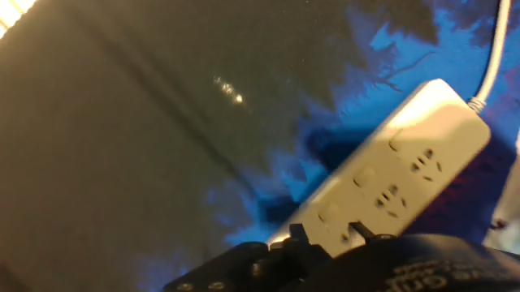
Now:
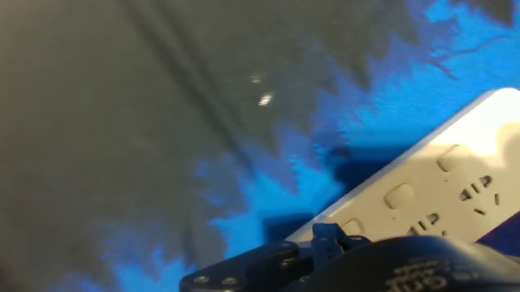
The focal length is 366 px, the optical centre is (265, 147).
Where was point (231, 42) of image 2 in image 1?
[219, 86]
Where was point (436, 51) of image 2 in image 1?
[382, 72]
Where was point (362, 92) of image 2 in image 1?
[329, 111]
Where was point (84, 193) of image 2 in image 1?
[114, 227]
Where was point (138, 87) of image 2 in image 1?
[147, 133]
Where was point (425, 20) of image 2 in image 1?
[370, 49]
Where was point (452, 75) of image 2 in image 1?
[397, 88]
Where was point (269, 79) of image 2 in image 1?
[253, 112]
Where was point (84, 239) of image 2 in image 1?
[120, 264]
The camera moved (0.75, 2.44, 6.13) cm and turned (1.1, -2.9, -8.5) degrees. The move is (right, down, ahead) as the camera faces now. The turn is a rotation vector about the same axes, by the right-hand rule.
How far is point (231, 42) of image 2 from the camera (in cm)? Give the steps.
Match in image 1: (219, 86)
Lens distortion: small
Without the rotation = (219, 86) rotated by (-1.1, 2.9, 8.5) degrees = (247, 89)
Shift in y = 89 - 42 = 47 px
Pixels from centre = 89 - 147 = -58 px
Depth = (focal length * move down - pixels from centre * move ahead) / shift = (366 * 2.44 - (-58) * 6.13) / 47 = (893.04 - (-355.54)) / 47 = 1248.58 / 47 = 26.6 cm
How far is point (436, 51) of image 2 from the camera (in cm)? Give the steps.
Match in image 1: (382, 72)
Lens distortion: small
Without the rotation = (382, 72) rotated by (-1.1, 2.9, 8.5) degrees = (412, 98)
Shift in y = 98 - 51 = 47 px
Pixels from centre = 98 - 147 = -49 px
Depth = (focal length * move down - pixels from centre * move ahead) / shift = (366 * 2.44 - (-49) * 6.13) / 47 = (893.04 - (-300.37)) / 47 = 1193.41 / 47 = 25.4 cm
